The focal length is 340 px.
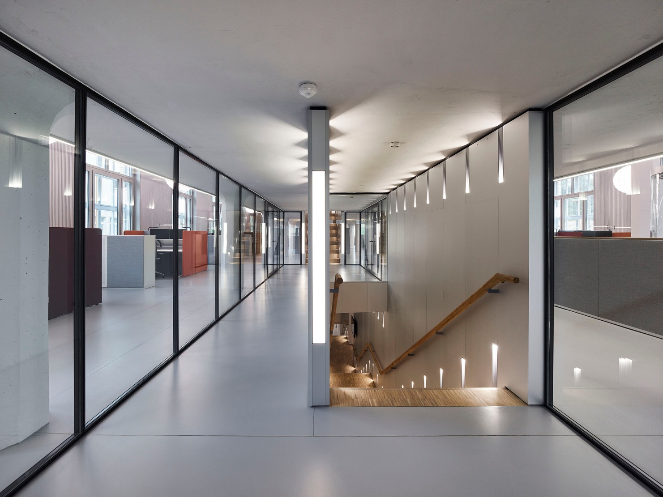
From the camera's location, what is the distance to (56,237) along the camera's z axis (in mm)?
2496

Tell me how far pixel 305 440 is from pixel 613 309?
95.3 inches

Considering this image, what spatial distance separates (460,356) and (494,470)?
2.70 meters

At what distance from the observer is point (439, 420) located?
289cm

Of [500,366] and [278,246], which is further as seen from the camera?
[278,246]

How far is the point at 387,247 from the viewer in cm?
1060

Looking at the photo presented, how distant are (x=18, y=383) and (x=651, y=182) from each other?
4106 mm

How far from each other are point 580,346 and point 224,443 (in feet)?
9.52

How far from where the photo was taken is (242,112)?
329cm

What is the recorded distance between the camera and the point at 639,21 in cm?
186

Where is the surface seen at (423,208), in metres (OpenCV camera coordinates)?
(1.85, -0.81, 6.87)

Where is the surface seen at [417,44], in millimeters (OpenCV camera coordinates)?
(533, -1262, 2101)

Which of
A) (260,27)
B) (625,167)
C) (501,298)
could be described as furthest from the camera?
(501,298)

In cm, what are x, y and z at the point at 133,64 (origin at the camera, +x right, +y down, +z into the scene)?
(-137, -128, 236)

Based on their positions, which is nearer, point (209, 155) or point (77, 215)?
point (77, 215)

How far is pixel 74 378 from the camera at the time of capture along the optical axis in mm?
2591

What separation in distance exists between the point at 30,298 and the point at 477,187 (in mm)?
4537

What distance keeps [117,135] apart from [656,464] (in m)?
5.04

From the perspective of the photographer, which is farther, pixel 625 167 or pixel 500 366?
pixel 500 366

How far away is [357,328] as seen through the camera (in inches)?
662

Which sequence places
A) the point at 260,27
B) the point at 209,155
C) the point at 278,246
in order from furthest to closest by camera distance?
1. the point at 278,246
2. the point at 209,155
3. the point at 260,27

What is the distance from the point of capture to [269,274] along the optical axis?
12596 mm

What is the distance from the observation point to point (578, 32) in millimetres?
1967
